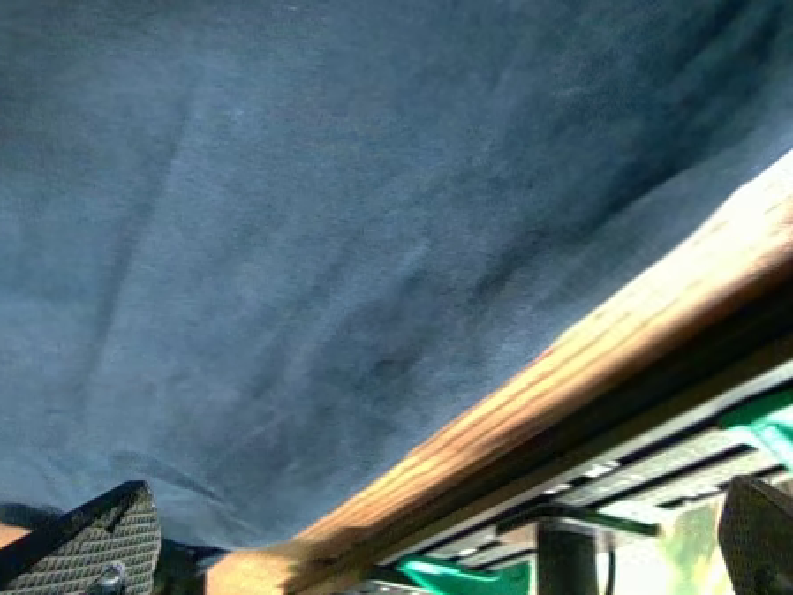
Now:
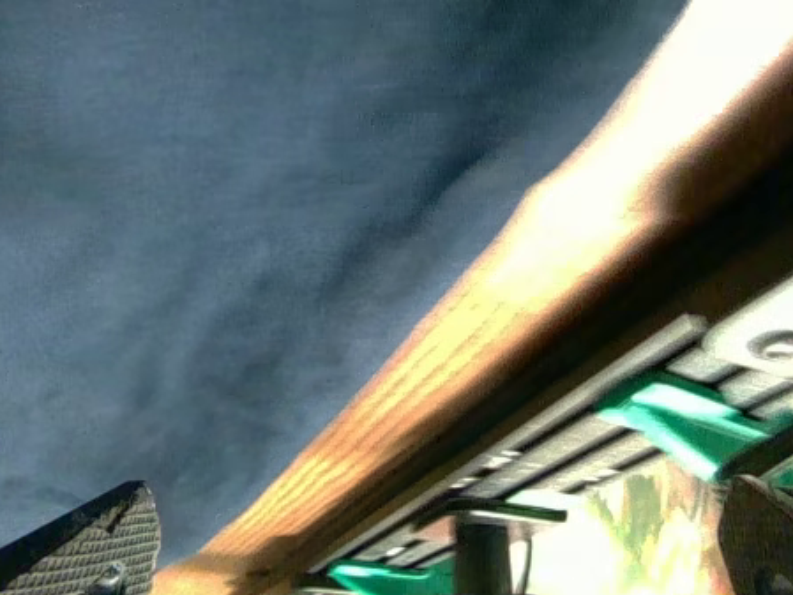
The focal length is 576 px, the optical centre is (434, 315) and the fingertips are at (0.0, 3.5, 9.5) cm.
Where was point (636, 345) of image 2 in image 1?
[777, 361]
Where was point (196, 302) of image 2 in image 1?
[340, 296]
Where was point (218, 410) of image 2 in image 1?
[340, 403]
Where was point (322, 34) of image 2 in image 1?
[526, 38]
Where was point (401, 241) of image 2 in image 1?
[575, 246]
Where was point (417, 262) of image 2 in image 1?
[590, 268]
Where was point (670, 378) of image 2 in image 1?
out of view
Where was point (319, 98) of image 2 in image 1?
[509, 102]
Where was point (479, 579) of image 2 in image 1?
[567, 588]
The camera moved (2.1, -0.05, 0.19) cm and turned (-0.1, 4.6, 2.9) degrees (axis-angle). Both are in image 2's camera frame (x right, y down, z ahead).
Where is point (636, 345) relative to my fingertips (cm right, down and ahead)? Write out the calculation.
In image 1: (777, 361)
Lens distortion: small
Without the rotation = (777, 361) rotated by (0.1, -4.6, -2.9) degrees = (719, 343)
Parallax in x = 719 − 636 = 83 px
Pixels from centre = 719 − 434 = 285 px
Depth = (focal length × move right − pixels from centre × move ahead) ÷ parallax = (576 × 2.1 − 285 × 0.19) ÷ 83 = (1209.6 − 54.15) ÷ 83 = 1155.45 ÷ 83 = 13.9 cm
Right of the camera = (x − centre x) × depth ÷ focal length = (636 − 434) × 13.9 ÷ 576 = 4.9 cm
Down from the camera = (y − centre y) × depth ÷ focal length = (345 − 315) × 13.9 ÷ 576 = 0.7 cm
Offset = (right, down, depth) − fingertips = (4.9, 0.7, 13.9) − (0.0, 3.5, 9.5) = (4.9, -2.8, 4.4) cm
Would the fingertips close on that exact spot? no
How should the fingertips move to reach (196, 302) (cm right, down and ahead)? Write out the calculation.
In image 1: (340, 296)
Lens distortion: small
Without the rotation = (340, 296) rotated by (0.1, -4.6, -2.9) degrees = (291, 301)
Parallax in x = 291 − 196 = 95 px
Pixels from centre = 291 − 434 = -143 px
Depth = (focal length × move right − pixels from centre × move ahead) ÷ parallax = (576 × 2.1 − (-143) × 0.19) ÷ 95 = (1209.6 − (-27.17)) ÷ 95 = 1236.77 ÷ 95 = 13.0 cm
Right of the camera = (x − centre x) × depth ÷ focal length = (196 − 434) × 13.0 ÷ 576 = -5.4 cm
Down from the camera = (y − centre y) × depth ÷ focal length = (302 − 315) × 13.0 ÷ 576 = -0.3 cm
Offset = (right, down, depth) − fingertips = (-5.4, -0.3, 13.0) − (0.0, 3.5, 9.5) = (-5.4, -3.8, 3.5) cm
Would the fingertips close on that exact spot? no
